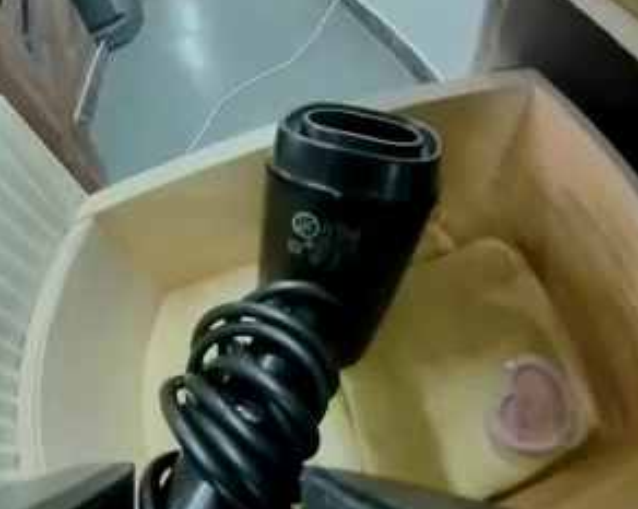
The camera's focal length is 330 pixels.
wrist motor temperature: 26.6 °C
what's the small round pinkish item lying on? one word Cloth
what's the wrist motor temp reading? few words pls 26.6 °C
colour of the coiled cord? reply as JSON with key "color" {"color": "black"}
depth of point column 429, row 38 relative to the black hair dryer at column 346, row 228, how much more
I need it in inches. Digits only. 36.7
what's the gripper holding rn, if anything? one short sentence The gripper is holding a hair dryer.
